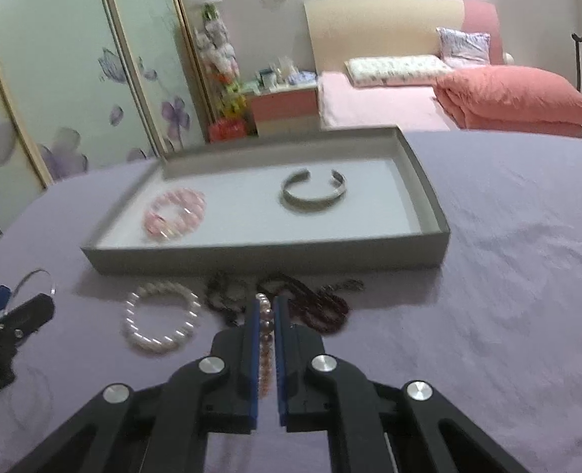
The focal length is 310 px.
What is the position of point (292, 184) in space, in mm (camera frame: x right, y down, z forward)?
(2, -56, 335)

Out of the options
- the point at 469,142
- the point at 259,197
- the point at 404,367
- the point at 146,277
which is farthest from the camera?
the point at 469,142

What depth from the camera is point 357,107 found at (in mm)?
1360

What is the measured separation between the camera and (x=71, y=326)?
221mm

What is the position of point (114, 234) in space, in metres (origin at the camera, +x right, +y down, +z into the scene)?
(-0.195, -0.001, 0.302)

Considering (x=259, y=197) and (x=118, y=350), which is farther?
(x=259, y=197)

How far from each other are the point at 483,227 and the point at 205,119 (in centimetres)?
224.8

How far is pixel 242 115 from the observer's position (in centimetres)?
203.5

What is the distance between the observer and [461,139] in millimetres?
377

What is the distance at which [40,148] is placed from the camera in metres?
0.783

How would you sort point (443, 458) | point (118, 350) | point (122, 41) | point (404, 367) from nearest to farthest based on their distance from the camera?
1. point (443, 458)
2. point (404, 367)
3. point (118, 350)
4. point (122, 41)

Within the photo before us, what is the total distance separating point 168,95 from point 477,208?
1.867 m

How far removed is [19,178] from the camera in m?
0.673

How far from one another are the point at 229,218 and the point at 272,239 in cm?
6.2

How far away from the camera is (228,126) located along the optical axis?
1.969m

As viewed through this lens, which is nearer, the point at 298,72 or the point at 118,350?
the point at 118,350

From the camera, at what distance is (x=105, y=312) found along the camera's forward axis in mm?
231

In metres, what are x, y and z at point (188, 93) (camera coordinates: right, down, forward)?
(-0.698, -0.991, 1.894)

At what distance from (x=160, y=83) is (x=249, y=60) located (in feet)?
2.412

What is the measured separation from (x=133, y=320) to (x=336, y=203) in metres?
0.213

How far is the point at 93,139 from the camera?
1.071m

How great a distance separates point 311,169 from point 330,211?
8.9 cm

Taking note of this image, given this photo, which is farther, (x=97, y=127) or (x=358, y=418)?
(x=97, y=127)
